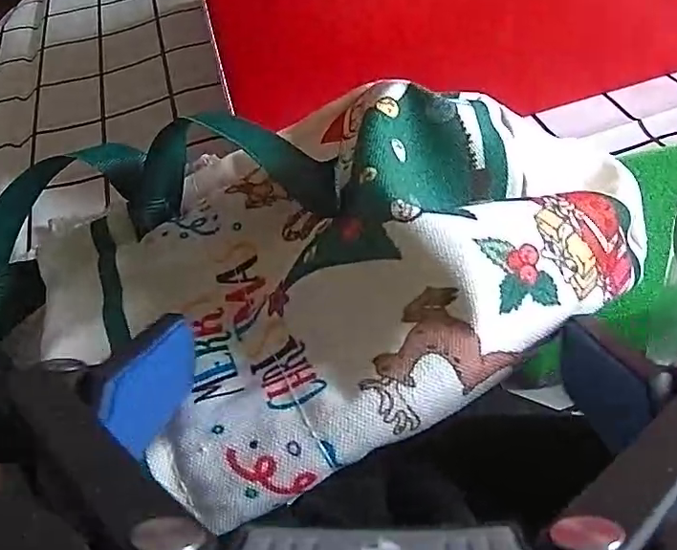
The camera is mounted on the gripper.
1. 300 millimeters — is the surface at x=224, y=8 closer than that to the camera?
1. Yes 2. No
1
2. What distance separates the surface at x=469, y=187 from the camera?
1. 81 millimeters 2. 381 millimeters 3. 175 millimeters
3
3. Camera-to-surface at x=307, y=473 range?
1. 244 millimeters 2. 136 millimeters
2
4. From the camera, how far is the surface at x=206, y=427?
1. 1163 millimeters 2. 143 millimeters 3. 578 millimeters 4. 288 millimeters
2
